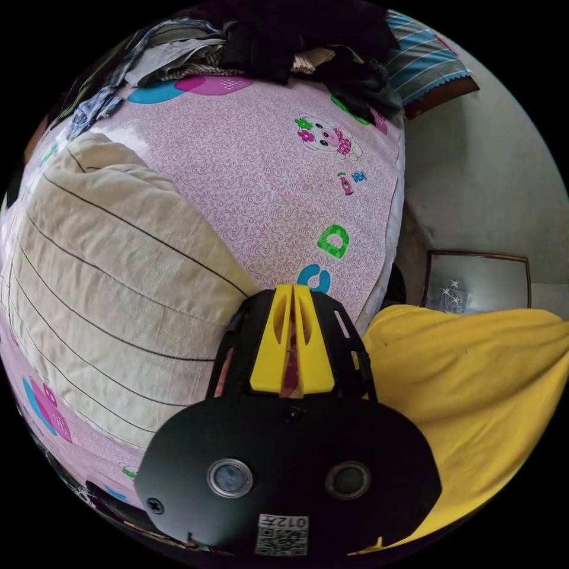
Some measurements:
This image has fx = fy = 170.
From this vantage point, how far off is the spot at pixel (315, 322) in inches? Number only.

3.6

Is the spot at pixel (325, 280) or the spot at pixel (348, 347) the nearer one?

spot at pixel (348, 347)

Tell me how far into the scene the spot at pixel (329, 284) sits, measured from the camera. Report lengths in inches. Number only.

7.5

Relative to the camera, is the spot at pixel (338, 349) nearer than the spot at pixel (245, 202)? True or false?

true

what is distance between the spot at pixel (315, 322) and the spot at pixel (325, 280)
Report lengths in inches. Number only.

4.2

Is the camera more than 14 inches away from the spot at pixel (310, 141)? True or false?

false

